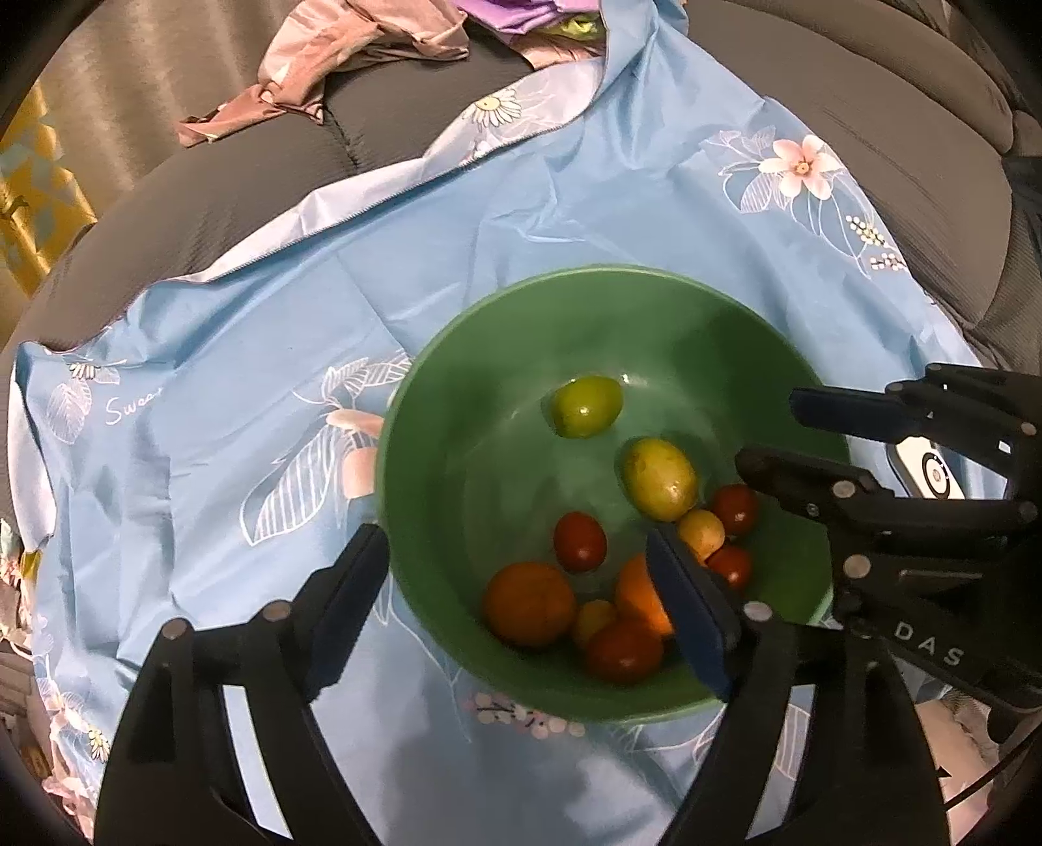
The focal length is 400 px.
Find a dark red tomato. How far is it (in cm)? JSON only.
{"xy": [580, 545], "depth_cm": 18.6}
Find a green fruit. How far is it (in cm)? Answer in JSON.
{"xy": [587, 403], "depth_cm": 21.6}
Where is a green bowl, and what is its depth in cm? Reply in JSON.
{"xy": [475, 477], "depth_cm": 21.8}
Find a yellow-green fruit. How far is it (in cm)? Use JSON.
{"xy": [660, 480], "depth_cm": 18.8}
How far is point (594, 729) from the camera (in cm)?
13.3
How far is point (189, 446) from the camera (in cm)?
26.0
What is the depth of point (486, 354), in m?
0.204
